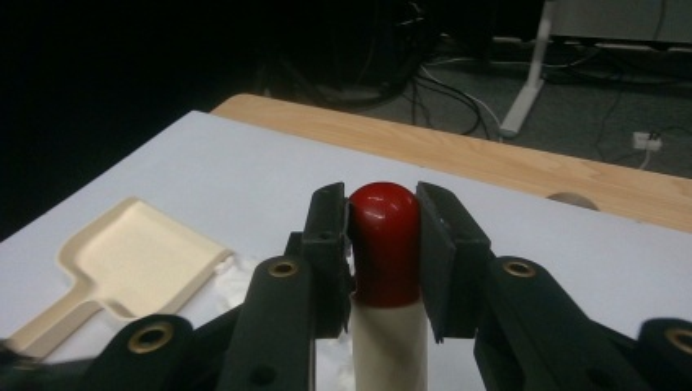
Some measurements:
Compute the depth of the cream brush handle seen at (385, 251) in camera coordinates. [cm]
9.1 cm
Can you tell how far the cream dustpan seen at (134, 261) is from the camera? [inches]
14.2 in
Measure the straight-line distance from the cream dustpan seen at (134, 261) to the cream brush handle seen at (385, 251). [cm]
35.4 cm
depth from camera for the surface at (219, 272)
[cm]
32.9 cm
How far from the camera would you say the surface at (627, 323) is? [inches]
9.7 in
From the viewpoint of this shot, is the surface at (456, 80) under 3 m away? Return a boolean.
true
